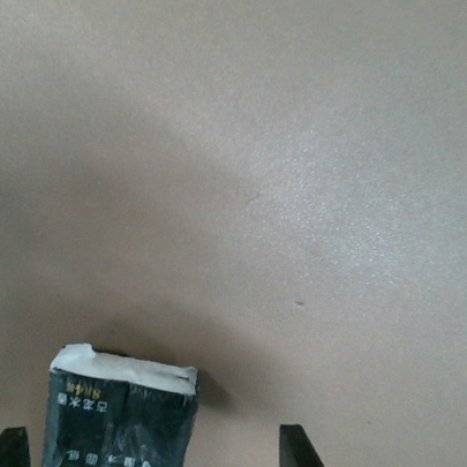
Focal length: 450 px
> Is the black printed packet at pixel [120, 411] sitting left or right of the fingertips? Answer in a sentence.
The black printed packet at pixel [120, 411] lies to the gripper's left.
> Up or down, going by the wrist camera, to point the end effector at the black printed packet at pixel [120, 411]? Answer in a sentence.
To line up on the black printed packet at pixel [120, 411], the camera view shows the gripper should go up.
